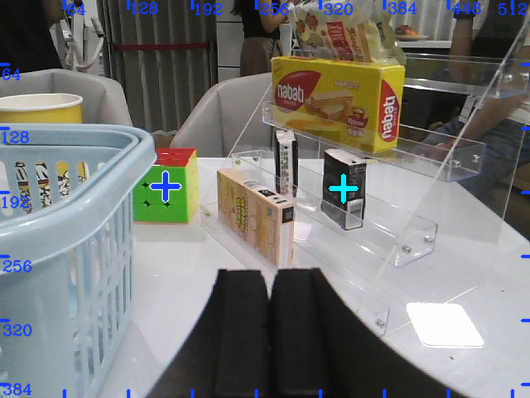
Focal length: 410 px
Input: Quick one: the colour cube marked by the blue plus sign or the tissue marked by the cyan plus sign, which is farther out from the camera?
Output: the colour cube
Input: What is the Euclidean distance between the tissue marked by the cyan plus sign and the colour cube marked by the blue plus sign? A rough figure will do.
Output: 27 cm
